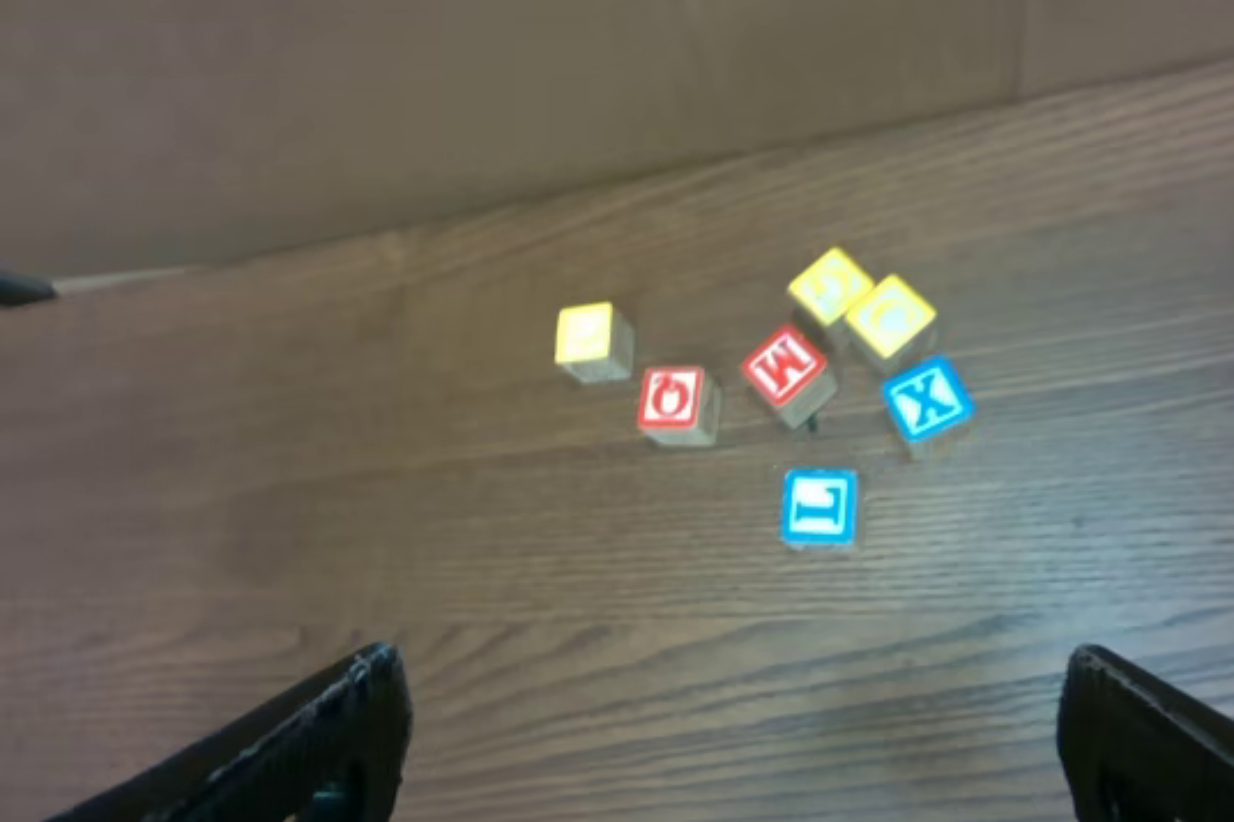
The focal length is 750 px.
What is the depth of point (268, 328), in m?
0.501
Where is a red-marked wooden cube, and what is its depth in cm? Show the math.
Pixel: (786, 369)
Edges: (763, 343), (820, 407)
Apparent size = sqrt((820 - 763)**2 + (407 - 343)**2) = 86 px
Real size ~ 4.0 cm
Distance = focal length * real size / apparent size = 750 * 4.0 / 86 = 34.9 cm
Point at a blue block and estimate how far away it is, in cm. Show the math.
Pixel: (820, 491)
Edges: (783, 507), (857, 507)
Apparent size = 857 - 783 = 74 px
Real size ~ 3.1 cm
Distance = focal length * real size / apparent size = 750 * 3.1 / 74 = 31.4 cm
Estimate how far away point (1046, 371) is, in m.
0.331
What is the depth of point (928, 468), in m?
0.334
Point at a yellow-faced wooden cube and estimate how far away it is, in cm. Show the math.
Pixel: (892, 318)
Edges: (868, 292), (918, 355)
Apparent size = sqrt((918 - 868)**2 + (355 - 292)**2) = 80 px
Real size ~ 3.6 cm
Distance = focal length * real size / apparent size = 750 * 3.6 / 80 = 33.8 cm
